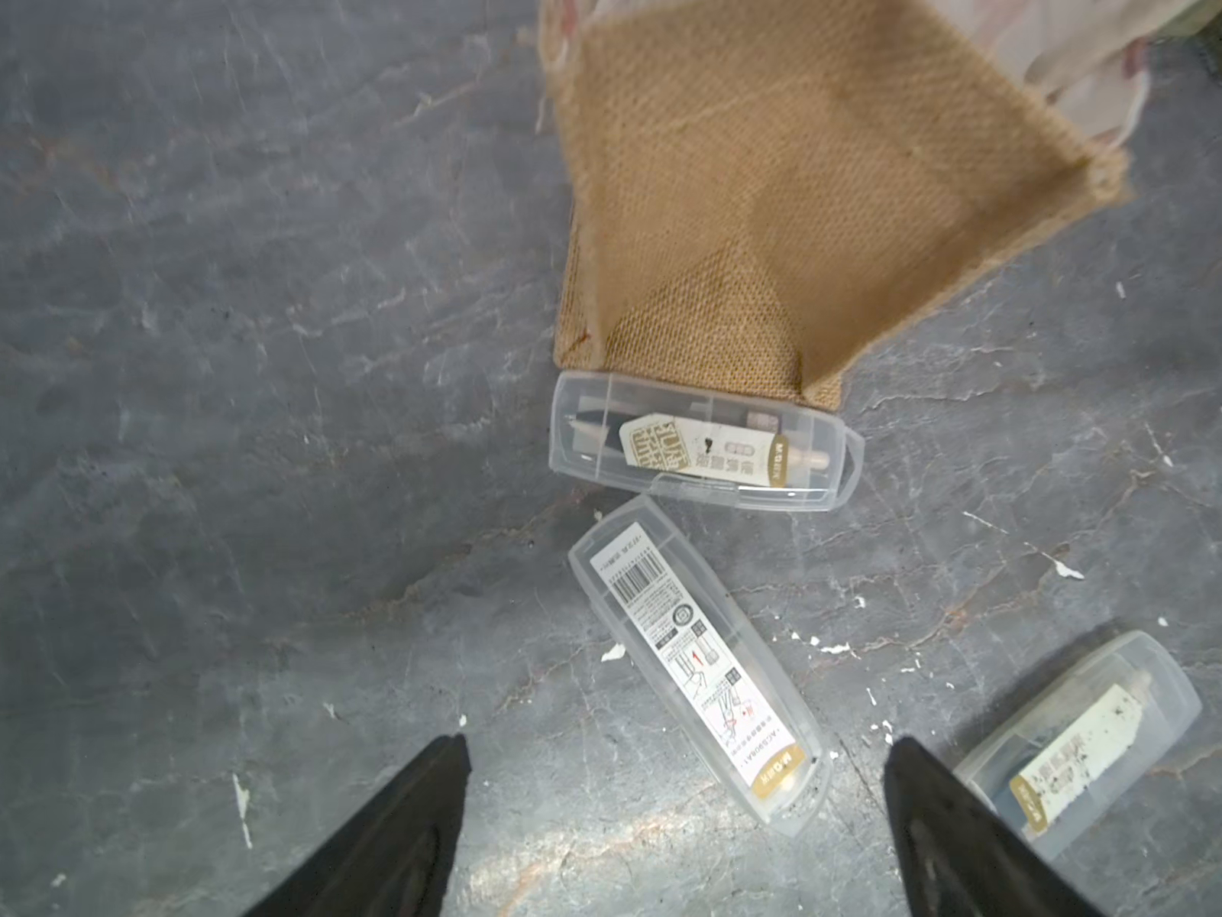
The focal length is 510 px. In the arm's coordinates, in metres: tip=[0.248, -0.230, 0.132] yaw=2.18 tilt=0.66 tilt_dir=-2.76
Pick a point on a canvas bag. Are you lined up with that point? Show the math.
Canvas bag: at (815, 163)
Where the gripper would land, going straight down: (631, 649)
Gap right in the image ≈ 0.045 m
Gap up in the image ≈ 0.137 m
Image right, in the arm's axes = (cos(yaw), sin(yaw)) = (cos(2.18), sin(2.18)) = (-0.572, 0.820)
Image up, in the arm's axes = (-sin(yaw), cos(yaw)) = (-0.820, -0.572)
Move = gap right × image right + gap up × image up = 0.045 × (-0.572, 0.820) + 0.137 × (-0.820, -0.572) = (-0.138, -0.041) m
Target = tip + move = (0.248, -0.230) + (-0.138, -0.041) = (0.110, -0.271) m
Distance to move = √((-0.138)² + (-0.041)²) = 0.144 m
Lined up (within 0.02 m)? 0.144 ≥ 0.02, so no
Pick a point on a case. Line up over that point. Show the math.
Case: at (596, 399)
Where the gripper would land, going straight down: (631, 649)
Gap right in the image ≈ -0.015 m
Gap up in the image ≈ 0.094 m
Image right, in the arm's axes = (cos(yaw), sin(yaw)) = (cos(2.18), sin(2.18)) = (-0.572, 0.820)
Image up, in the arm's axes = (-sin(yaw), cos(yaw)) = (-0.820, -0.572)
Move = gap right × image right + gap up × image up = -0.015 × (-0.572, 0.820) + 0.094 × (-0.820, -0.572) = (-0.068, -0.066) m
Target = tip + move = (0.248, -0.230) + (-0.068, -0.066) = (0.180, -0.296) m
Distance to move = √((-0.068)² + (-0.066)²) = 0.095 m
Lined up already (within 0.02 m)? 0.095 ≥ 0.02, so no
